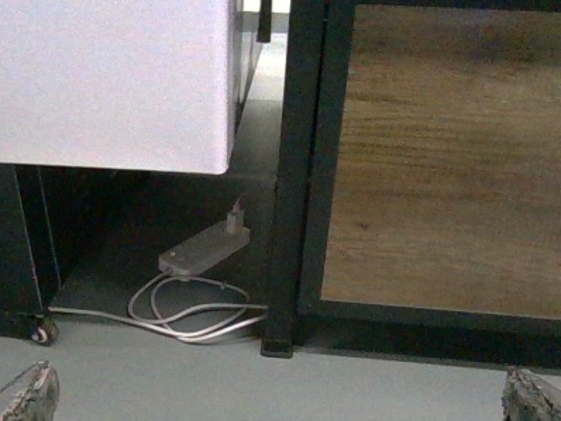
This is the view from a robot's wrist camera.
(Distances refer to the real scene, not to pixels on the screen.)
Operator: how far between the point at (x=468, y=185) and the point at (x=330, y=272)
Roughly is fine.
Robot: About 219 mm.
Operator: is the point at (x=489, y=138) more distant from the lens than the point at (x=284, y=325)
Write 1 for yes and 0 for no.
Robot: 0
Operator: Of the point at (x=544, y=404) and the point at (x=346, y=168), which sits deeper in the scene?
Robot: the point at (x=346, y=168)
